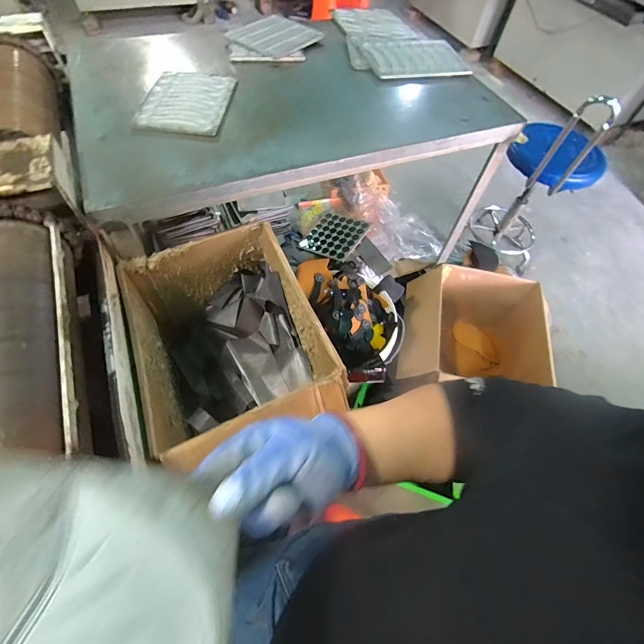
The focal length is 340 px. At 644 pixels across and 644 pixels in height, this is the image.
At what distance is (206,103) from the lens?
684 mm

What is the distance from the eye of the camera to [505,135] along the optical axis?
766 millimetres

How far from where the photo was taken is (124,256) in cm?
64.1

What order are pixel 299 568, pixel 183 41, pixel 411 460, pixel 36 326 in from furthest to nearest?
pixel 183 41 > pixel 299 568 > pixel 36 326 > pixel 411 460

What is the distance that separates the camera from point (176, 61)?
1.825 meters

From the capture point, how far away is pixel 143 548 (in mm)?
190

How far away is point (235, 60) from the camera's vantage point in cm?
79.8

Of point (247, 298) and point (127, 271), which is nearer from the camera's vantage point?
point (127, 271)

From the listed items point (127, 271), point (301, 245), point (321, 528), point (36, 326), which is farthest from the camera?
point (301, 245)

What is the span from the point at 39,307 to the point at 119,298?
0.509 feet

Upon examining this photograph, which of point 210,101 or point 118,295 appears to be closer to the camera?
point 118,295

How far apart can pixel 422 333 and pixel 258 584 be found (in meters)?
0.890

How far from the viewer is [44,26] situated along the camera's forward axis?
76.3 cm

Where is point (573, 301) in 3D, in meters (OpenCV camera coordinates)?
(1.112, -0.093, 1.499)

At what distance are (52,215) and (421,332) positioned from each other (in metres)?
1.012

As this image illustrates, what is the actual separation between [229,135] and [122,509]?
25.84 inches

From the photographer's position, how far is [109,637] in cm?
16.4

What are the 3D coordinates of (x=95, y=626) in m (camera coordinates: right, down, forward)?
(-0.110, 0.148, 0.165)

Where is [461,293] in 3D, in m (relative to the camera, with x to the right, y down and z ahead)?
(0.513, -0.105, 1.244)

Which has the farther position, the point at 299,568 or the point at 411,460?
the point at 299,568

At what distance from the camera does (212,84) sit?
0.725 m

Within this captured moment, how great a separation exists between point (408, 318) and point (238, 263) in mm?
648

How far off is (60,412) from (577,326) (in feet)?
5.669
